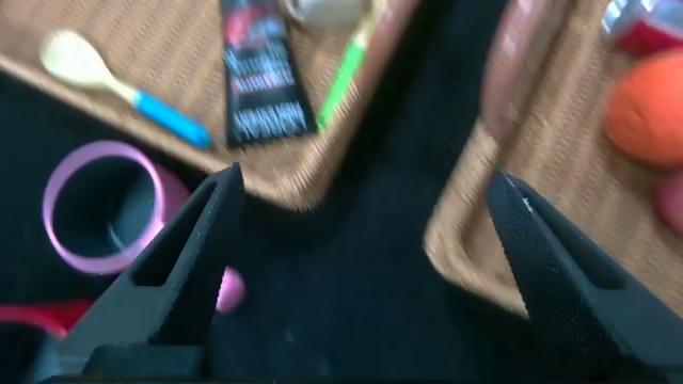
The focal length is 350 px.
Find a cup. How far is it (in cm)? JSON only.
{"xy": [114, 196], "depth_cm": 30.0}
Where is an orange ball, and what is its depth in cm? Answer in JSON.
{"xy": [646, 97], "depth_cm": 22.1}
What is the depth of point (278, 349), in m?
0.270
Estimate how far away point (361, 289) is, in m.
0.272
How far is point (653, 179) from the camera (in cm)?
26.3
